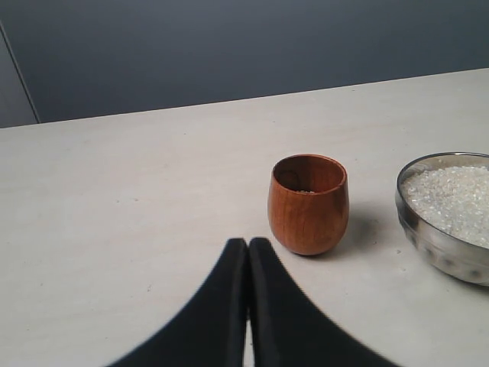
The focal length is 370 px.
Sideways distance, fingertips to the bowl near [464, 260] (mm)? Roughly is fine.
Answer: right by 163 mm
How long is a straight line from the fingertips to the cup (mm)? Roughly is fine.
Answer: 199 mm
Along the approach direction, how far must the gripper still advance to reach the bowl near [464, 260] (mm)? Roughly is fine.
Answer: 140 mm
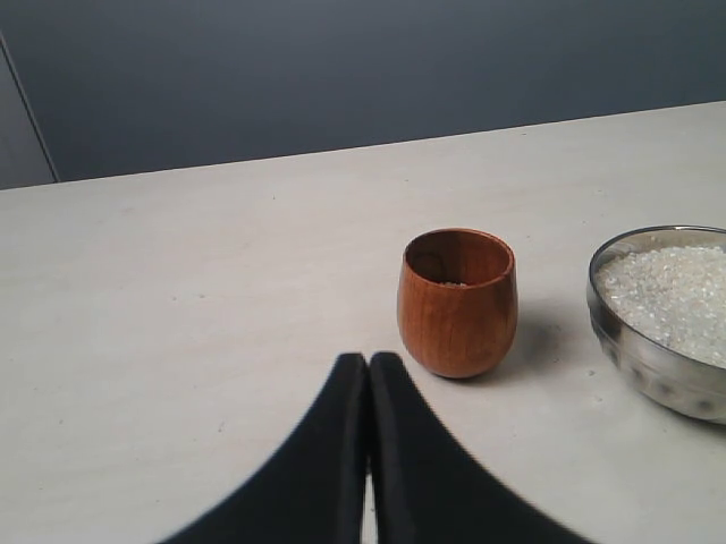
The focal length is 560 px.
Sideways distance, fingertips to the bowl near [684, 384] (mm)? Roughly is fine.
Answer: right by 161 mm
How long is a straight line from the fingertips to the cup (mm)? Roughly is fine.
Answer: 199 mm
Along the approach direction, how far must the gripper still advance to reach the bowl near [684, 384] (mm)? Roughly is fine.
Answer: 141 mm
